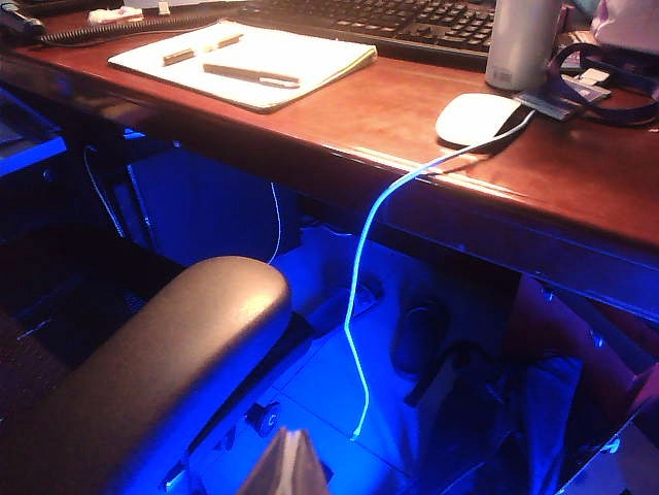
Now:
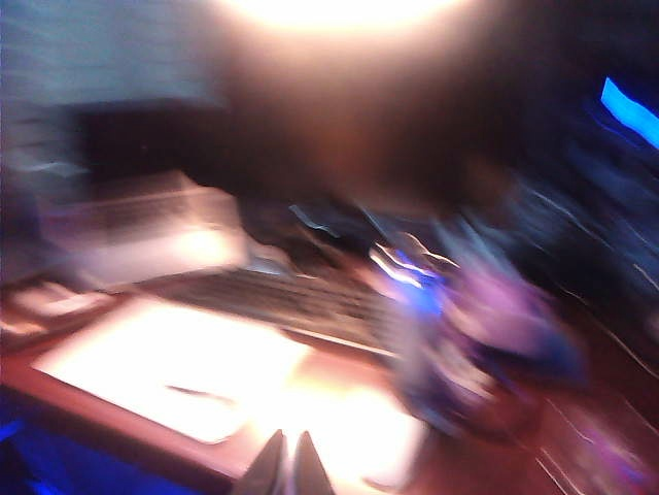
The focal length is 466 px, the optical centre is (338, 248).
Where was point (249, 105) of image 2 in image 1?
out of view
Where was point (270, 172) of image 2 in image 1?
out of view
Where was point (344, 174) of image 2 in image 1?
out of view
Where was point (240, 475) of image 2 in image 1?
[293, 133]
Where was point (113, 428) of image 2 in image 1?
[159, 96]
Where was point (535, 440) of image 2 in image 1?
out of view
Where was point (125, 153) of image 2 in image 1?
out of view
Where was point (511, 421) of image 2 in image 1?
[641, 110]
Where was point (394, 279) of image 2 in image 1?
out of view
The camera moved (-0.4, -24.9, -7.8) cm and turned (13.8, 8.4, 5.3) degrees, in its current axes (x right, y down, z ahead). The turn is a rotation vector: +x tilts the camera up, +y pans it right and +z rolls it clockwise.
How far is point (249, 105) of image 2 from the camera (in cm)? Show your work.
Match in image 1: out of view, so can't triangulate
Estimated depth ≈ 88.2 cm
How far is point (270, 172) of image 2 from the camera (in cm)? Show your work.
Match in image 1: out of view, so can't triangulate
Estimated depth ≈ 94.3 cm
